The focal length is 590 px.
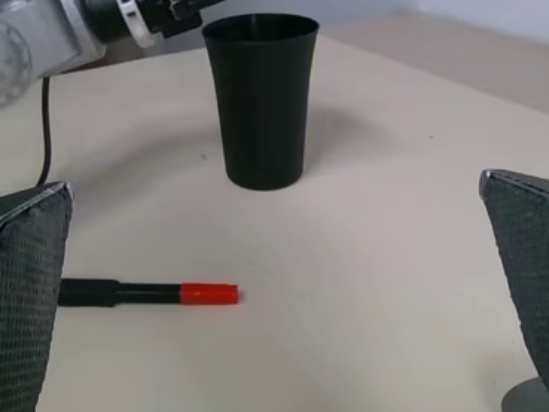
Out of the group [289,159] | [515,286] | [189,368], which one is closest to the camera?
[515,286]

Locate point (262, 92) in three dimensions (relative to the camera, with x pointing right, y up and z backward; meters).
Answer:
(-0.008, 0.075, -0.386)

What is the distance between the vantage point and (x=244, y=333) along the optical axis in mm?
308

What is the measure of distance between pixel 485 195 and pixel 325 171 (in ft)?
1.167

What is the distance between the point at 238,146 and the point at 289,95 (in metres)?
0.051

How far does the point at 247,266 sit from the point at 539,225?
0.276m

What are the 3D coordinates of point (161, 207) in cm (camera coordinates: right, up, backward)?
(-8.2, -0.1, -42.0)

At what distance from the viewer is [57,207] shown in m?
0.093

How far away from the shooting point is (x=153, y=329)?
1.022ft

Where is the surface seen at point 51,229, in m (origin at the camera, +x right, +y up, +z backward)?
(-0.035, -0.004, -0.089)

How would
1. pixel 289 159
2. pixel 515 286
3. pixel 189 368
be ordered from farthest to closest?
pixel 289 159 > pixel 189 368 > pixel 515 286

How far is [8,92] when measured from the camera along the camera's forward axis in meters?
0.334

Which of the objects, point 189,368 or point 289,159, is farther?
point 289,159

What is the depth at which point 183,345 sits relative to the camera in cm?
30.1

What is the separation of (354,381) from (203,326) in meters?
0.084

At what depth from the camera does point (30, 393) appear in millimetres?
77

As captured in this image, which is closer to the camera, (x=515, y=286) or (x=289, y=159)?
(x=515, y=286)

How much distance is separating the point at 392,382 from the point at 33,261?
228mm

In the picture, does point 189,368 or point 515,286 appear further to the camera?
point 189,368

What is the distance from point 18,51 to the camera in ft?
1.076

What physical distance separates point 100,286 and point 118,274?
0.031 metres

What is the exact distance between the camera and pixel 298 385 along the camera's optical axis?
0.911ft

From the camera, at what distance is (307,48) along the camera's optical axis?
38.5 cm
